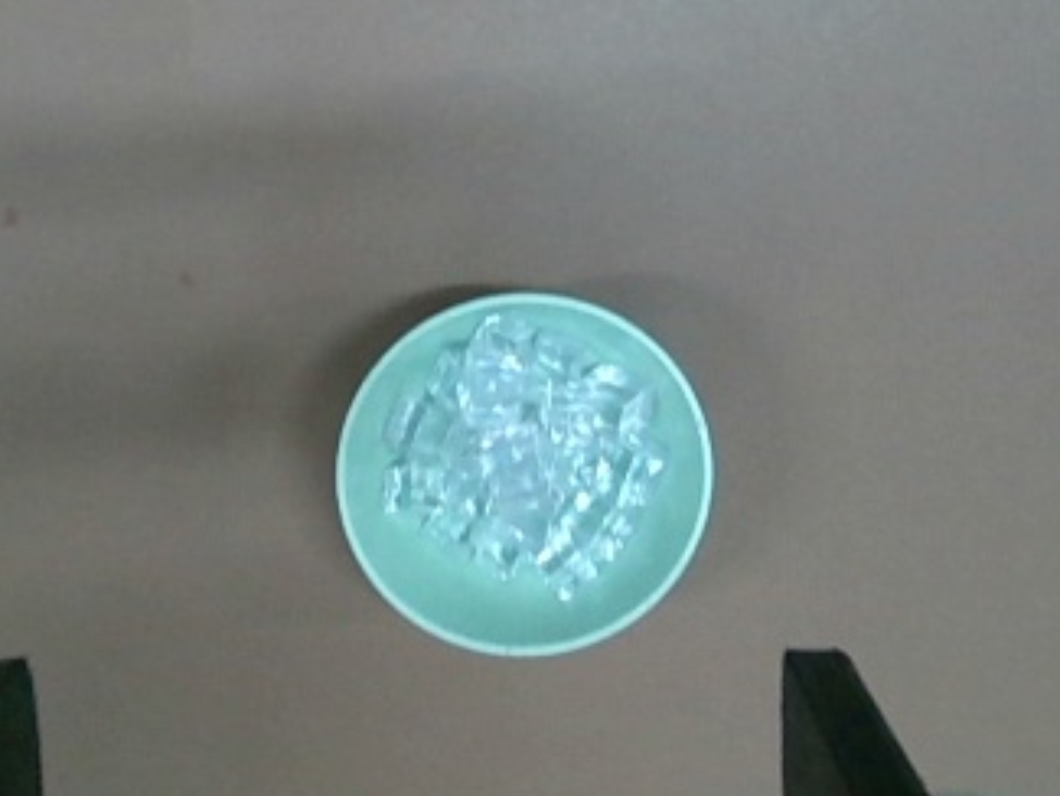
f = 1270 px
How wide does the bowl measure?
A) 0.070 m
B) 0.138 m
C) 0.018 m
D) 0.035 m
-> B
depth of the ice at (x=526, y=448)
A) 0.307 m
B) 0.480 m
C) 0.125 m
D) 0.196 m
-> B
Give your best guess for how wide the ice at (x=526, y=448) is.
A) 0.184 m
B) 0.099 m
C) 0.341 m
D) 0.053 m
-> B
the depth at the bowl?
A) 0.292 m
B) 0.478 m
C) 0.782 m
D) 0.178 m
-> B
